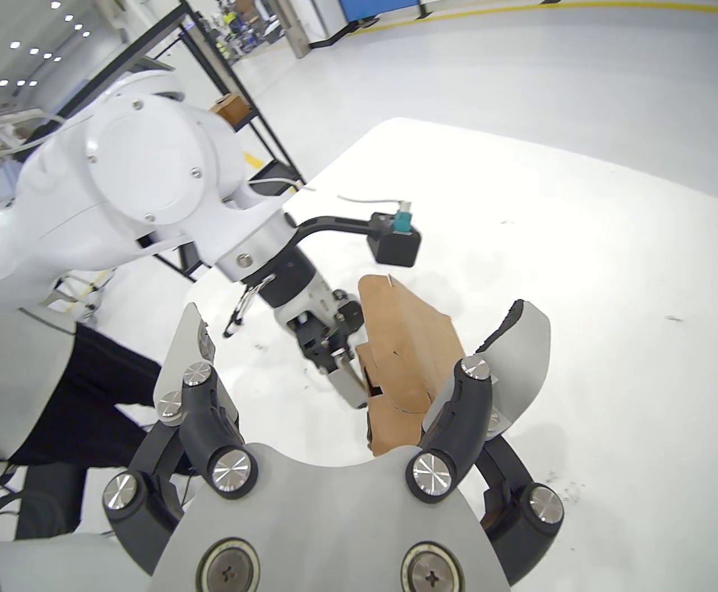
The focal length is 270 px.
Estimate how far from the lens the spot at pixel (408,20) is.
276.3 centimeters.
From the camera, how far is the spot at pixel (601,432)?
18.4 centimeters.
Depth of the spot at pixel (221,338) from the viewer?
44.4 centimeters.
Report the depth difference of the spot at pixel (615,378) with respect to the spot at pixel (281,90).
-305.9 centimeters.
